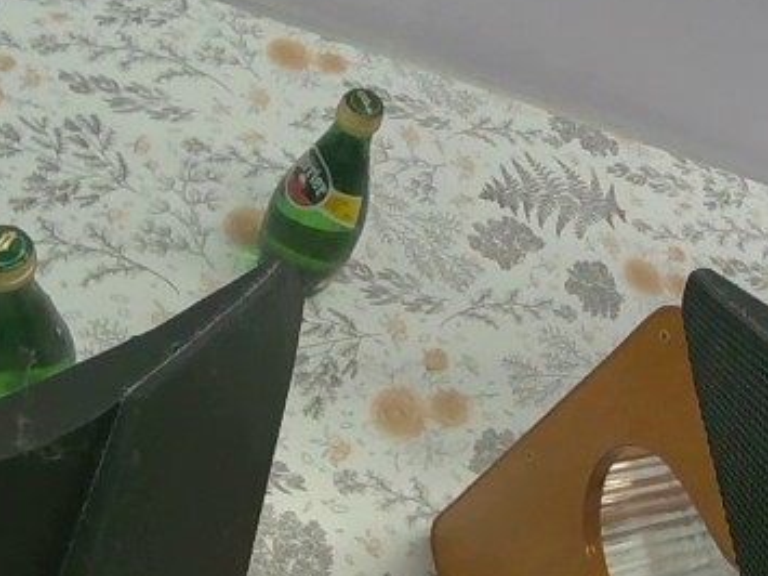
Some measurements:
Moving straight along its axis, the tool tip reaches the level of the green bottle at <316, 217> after 25.9 centimeters.
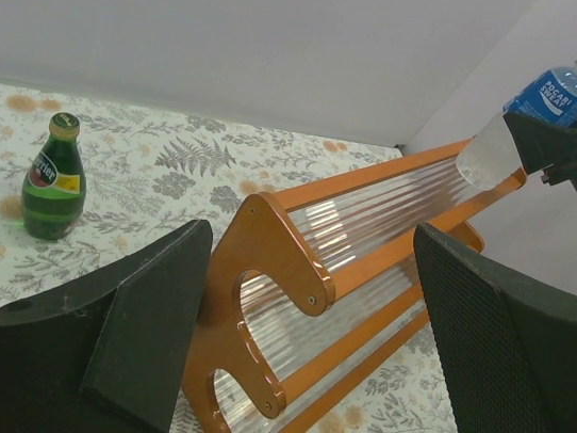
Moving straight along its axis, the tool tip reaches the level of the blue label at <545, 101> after 29.6 centimeters.
